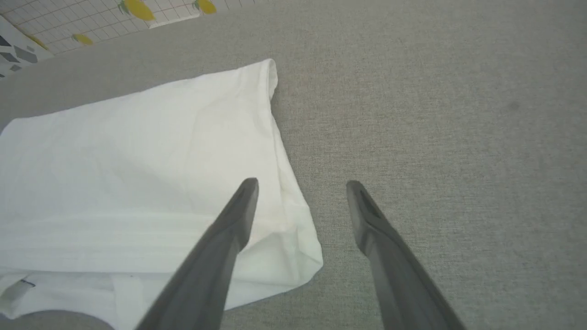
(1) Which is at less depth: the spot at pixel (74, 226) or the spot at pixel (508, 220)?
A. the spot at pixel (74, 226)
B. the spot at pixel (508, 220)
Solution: B.
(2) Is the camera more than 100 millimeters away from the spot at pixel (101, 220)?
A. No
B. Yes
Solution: B.
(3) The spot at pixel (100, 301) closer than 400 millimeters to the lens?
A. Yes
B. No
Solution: A.
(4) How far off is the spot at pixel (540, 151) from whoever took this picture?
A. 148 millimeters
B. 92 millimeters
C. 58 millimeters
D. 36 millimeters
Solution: A.
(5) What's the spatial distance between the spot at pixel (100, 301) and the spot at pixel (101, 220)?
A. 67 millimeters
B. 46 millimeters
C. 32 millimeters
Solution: A.
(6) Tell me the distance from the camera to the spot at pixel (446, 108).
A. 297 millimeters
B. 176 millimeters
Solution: B.
